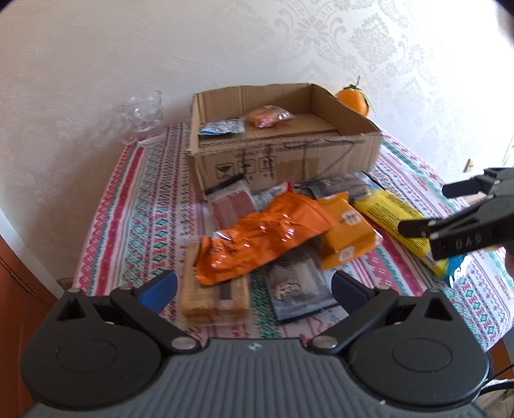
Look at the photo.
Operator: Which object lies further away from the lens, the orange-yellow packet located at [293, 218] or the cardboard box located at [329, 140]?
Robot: cardboard box
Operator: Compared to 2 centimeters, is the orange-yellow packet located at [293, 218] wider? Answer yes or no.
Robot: Yes
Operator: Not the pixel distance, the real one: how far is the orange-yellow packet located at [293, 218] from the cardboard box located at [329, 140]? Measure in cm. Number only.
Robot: 11.0
